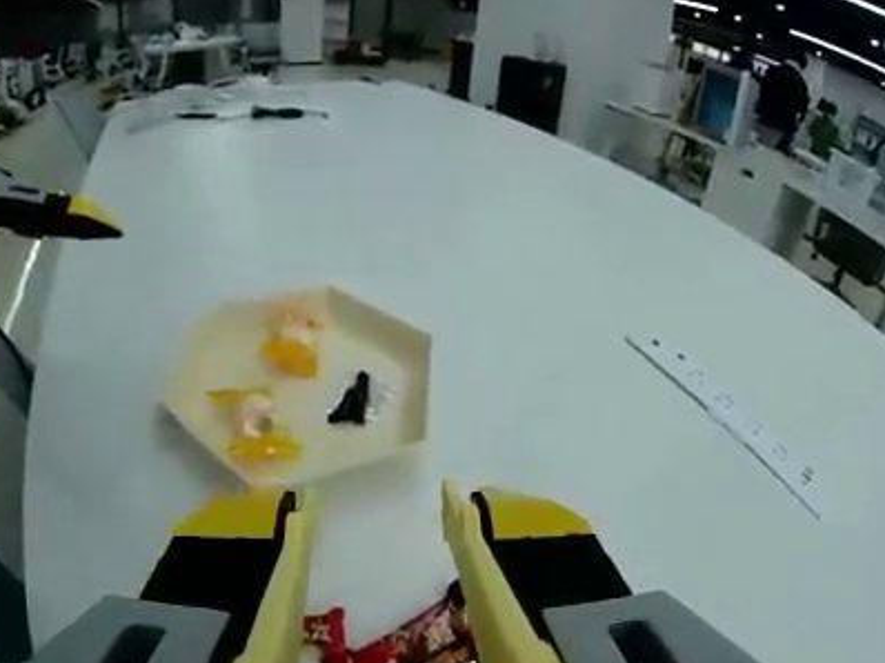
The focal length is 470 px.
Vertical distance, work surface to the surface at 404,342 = 1 inch
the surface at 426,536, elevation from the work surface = 0 inches
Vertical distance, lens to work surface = 11 inches
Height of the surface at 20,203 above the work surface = 7 inches
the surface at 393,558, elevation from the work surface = 0 inches
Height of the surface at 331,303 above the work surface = 1 inch
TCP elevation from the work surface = 7 inches
